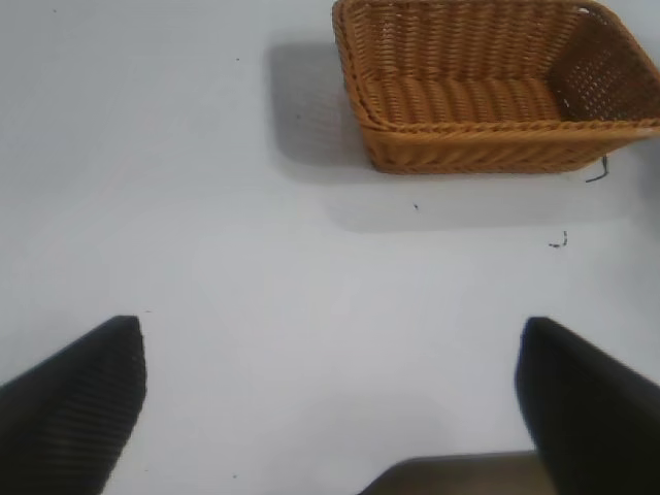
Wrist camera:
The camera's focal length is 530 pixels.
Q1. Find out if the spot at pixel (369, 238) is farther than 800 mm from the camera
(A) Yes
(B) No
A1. B

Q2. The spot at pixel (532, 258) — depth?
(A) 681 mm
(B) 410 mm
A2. B

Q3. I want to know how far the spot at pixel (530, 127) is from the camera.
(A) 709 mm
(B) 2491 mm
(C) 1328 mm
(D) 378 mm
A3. D

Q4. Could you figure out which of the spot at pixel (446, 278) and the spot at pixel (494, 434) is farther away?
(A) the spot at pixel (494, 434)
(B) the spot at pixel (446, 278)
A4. B

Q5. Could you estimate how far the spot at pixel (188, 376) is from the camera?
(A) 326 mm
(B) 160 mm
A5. A

